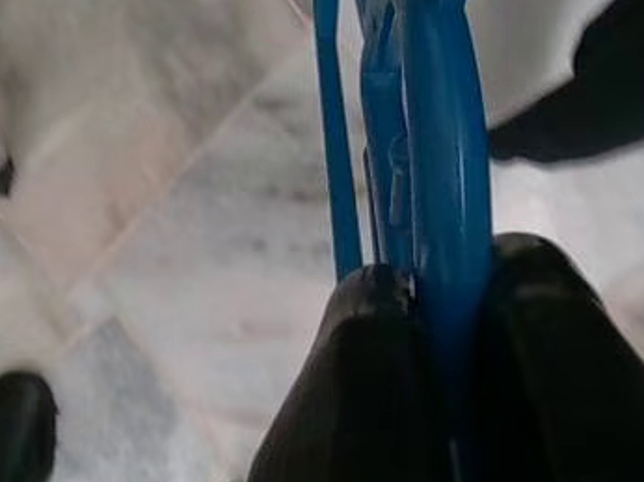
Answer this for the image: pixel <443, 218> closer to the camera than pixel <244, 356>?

Yes

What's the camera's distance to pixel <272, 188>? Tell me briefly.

The camera is 27.0 inches from pixel <272, 188>.

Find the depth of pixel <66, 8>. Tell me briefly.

27.6 inches from the camera.

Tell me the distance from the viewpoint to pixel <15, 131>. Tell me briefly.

I'd say 27.3 inches.

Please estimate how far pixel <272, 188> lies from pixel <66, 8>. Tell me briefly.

Somewhere around 10.0 inches.

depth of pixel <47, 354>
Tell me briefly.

Maybe 26.8 inches.

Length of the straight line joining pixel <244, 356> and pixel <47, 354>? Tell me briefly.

Roughly 7.1 inches.

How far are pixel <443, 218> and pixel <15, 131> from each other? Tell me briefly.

Close to 27.2 inches.

